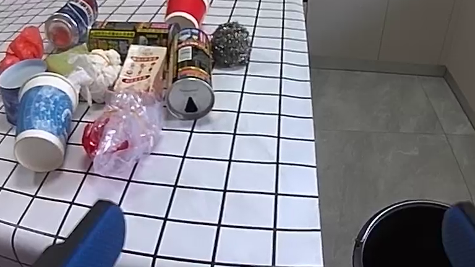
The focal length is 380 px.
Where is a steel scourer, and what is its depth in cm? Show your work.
Location: (231, 44)
Endpoints: (231, 21), (231, 68)
Size in pixels = 68 - 21 = 47 px
Physical size ≈ 6.3 cm
Distance from the camera = focal length × physical size / size in pixels = 380 × 6.3 / 47 = 50.9 cm
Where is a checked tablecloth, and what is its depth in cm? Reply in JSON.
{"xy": [198, 200], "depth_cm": 30.3}
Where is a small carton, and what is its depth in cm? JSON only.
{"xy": [141, 68], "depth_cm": 41.3}
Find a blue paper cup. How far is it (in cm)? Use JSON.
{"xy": [42, 121], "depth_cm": 30.1}
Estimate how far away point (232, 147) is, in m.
0.360
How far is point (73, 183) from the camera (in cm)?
30.3
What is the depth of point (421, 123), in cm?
182.1
